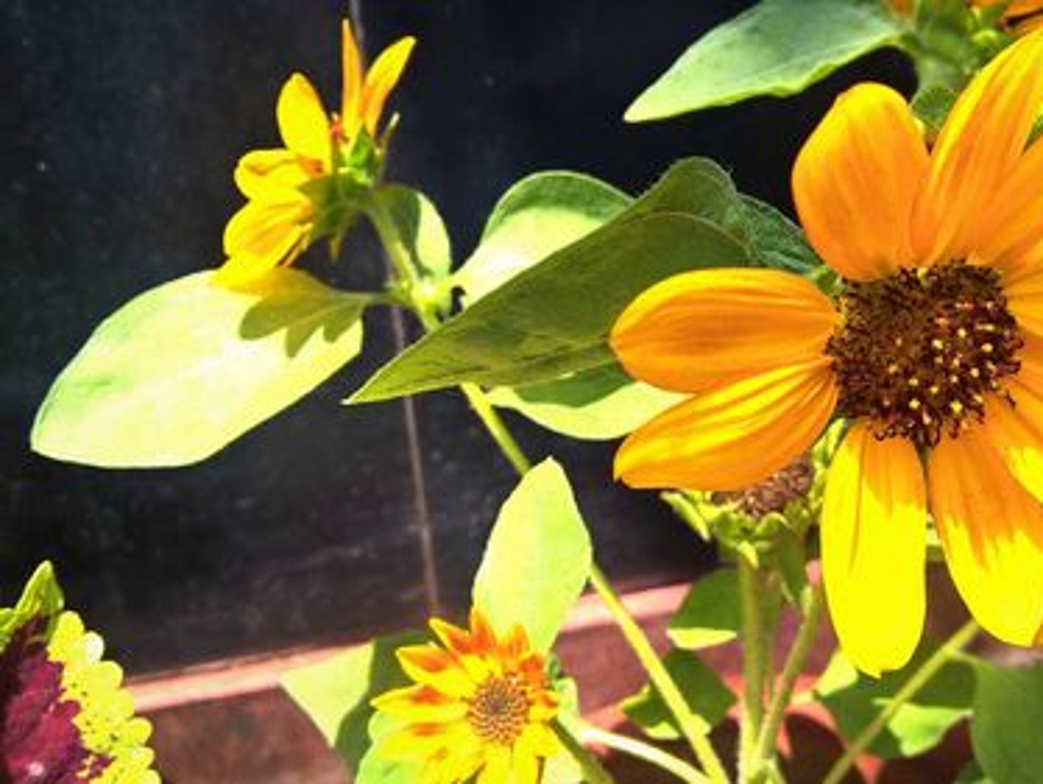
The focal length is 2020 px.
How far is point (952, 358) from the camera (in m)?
0.318
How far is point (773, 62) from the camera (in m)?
0.386
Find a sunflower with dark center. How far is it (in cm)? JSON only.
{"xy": [957, 347], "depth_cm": 31.8}
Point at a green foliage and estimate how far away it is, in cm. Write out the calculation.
Pixel: (575, 294)
Opposite edges: (352, 400), (734, 196)
Size in pixels = sqrt((734 - 352)**2 + (400 - 196)**2) = 433 px
True size ~ 6.3 cm
Depth = focal length * true size / size in pixels = 2020 * 6.3 / 433 = 29.4 cm
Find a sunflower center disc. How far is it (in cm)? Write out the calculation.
Pixel: (924, 350)
Opposite edges: (840, 400), (1005, 299)
Size in pixels = sqrt((1005 - 840)**2 + (400 - 299)**2) = 193 px
True size ~ 3.0 cm
Depth = focal length * true size / size in pixels = 2020 * 3.0 / 193 = 31.4 cm
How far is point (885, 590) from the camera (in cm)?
30.8
